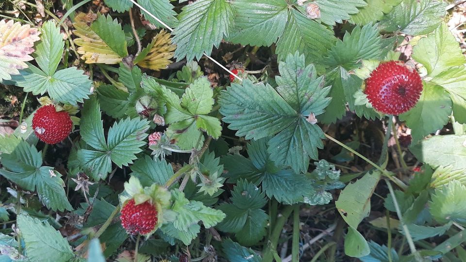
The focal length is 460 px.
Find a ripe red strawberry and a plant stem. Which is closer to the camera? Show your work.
Ripe red strawberry: at (393, 88), depth ≈ 13.0 cm
Plant stem: at (372, 163), depth ≈ 15.9 cm
Comparison: 13.0 < 15.9
Closer to the camera: ripe red strawberry
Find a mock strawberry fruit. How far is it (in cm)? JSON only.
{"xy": [143, 207], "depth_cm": 12.6}
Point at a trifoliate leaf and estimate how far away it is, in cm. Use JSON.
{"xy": [280, 113], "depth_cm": 14.8}
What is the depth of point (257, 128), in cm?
14.9
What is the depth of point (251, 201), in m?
0.164
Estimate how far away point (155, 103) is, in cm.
15.0
